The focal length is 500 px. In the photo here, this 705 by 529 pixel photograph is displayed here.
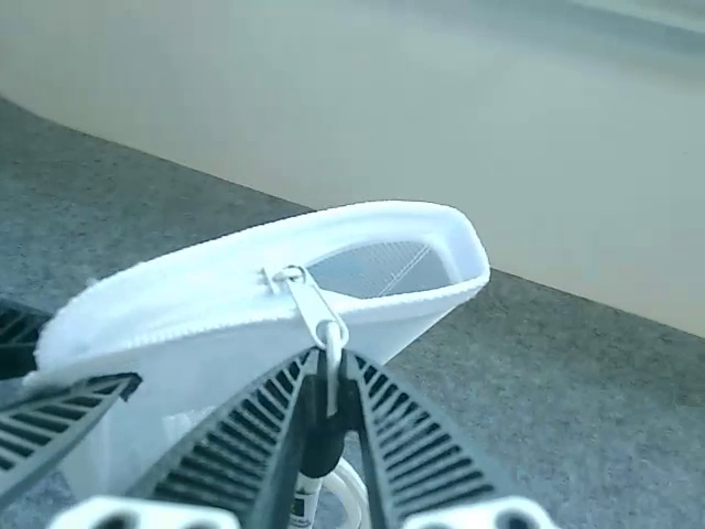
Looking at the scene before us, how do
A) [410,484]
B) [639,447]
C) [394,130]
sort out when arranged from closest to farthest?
[410,484], [639,447], [394,130]

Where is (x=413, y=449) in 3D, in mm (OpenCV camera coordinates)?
(9, 34, 92)

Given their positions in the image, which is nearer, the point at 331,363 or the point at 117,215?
the point at 331,363

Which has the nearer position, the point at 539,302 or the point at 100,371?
the point at 100,371

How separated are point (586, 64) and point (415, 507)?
39.8 cm

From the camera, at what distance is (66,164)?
50.3 centimetres

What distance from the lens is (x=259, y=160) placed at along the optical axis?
0.507 meters

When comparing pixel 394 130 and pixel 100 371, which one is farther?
pixel 394 130

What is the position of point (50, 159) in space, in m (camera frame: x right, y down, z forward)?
(-0.322, -0.108, 0.507)

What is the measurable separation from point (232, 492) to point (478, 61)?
0.399m

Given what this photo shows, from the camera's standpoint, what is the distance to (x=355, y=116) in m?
0.455

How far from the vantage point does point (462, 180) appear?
46.2 cm

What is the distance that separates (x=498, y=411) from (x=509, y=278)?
16.9 centimetres

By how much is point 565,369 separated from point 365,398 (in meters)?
0.342

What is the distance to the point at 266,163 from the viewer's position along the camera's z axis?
50.8cm

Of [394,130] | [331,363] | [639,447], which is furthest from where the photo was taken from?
[394,130]

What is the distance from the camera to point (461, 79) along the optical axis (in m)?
0.415

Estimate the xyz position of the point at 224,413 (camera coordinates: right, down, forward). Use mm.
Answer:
(-27, 28, 95)

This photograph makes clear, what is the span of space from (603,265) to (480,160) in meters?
0.152

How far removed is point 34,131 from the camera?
1.778 feet

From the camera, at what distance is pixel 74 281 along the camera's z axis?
383 mm

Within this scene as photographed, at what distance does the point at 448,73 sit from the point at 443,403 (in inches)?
10.47

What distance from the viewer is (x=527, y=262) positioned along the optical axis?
48.8cm
